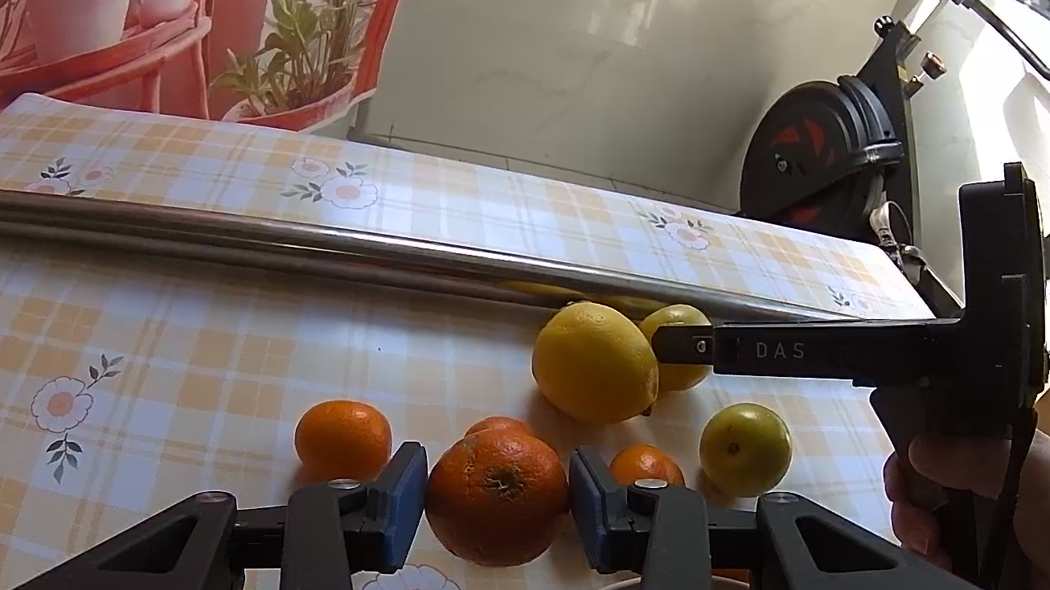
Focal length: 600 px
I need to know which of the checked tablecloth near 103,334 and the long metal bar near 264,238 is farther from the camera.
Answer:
long metal bar
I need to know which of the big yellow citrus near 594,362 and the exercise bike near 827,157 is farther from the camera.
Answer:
exercise bike
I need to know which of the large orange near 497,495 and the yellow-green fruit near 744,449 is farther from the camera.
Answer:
yellow-green fruit
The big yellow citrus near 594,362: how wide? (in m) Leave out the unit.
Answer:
0.057
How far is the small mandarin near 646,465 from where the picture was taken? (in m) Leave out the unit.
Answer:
0.248
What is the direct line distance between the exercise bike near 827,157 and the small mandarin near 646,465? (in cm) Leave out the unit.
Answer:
116.0
